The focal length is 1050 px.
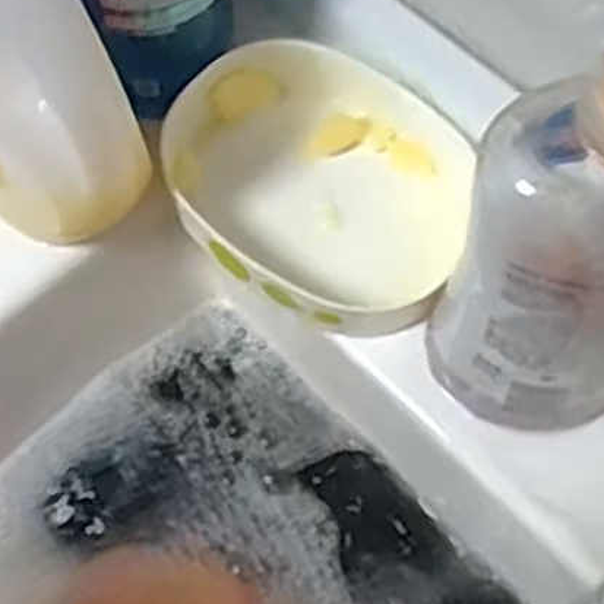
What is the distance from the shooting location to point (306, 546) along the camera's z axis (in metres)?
0.471

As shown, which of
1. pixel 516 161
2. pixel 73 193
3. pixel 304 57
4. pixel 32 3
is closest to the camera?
pixel 516 161

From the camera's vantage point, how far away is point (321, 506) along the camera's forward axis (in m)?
0.480

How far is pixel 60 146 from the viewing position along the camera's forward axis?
39.6cm

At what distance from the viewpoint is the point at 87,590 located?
462mm

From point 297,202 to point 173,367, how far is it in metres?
0.105

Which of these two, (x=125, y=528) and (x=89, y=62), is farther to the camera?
(x=125, y=528)

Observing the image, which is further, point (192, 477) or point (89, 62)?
point (192, 477)

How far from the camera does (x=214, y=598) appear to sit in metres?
0.455

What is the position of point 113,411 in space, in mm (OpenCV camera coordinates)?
(-87, 50, 494)

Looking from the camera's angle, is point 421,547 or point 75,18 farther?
point 421,547

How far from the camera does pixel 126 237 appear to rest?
458 mm

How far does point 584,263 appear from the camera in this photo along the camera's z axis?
313mm

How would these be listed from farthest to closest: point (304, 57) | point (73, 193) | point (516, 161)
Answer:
point (304, 57) > point (73, 193) > point (516, 161)

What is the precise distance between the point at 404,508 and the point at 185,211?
167 millimetres

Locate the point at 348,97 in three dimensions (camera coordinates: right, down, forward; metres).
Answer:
(0.021, -0.093, 0.468)

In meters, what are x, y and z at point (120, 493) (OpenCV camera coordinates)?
(-0.081, 0.085, 0.485)

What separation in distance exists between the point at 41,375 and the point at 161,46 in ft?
0.501

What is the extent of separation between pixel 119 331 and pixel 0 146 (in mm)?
123

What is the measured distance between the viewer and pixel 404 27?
0.485 m

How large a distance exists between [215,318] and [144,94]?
4.54 inches

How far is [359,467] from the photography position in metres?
0.486

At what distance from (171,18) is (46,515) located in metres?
0.226
